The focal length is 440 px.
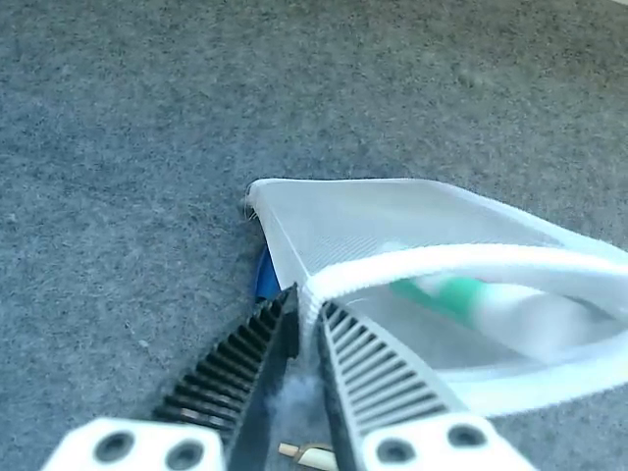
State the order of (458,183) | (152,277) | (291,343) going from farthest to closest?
(458,183) > (152,277) > (291,343)

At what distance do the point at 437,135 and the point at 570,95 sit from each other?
0.128 metres

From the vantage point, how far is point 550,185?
34.7 centimetres

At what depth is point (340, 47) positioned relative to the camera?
0.352m

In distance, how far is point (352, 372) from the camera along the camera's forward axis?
9.7 centimetres

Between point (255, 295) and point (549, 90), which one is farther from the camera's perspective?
point (549, 90)

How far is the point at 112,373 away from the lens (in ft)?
0.898

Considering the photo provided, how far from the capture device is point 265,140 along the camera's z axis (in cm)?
32.5

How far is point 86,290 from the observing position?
0.283 meters

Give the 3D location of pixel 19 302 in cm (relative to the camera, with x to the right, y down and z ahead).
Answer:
(-18.2, 4.2, 27.6)

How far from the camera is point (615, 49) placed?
39.1cm

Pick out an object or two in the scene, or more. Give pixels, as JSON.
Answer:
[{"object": "pouch", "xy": [392, 231]}]

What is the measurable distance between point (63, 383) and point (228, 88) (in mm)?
225

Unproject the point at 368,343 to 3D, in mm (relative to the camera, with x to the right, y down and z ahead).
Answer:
(13, 26, 106)

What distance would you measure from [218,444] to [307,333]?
0.174 feet

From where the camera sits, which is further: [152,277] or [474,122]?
[474,122]

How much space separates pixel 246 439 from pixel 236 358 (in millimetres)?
20

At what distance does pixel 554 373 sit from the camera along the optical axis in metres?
0.138
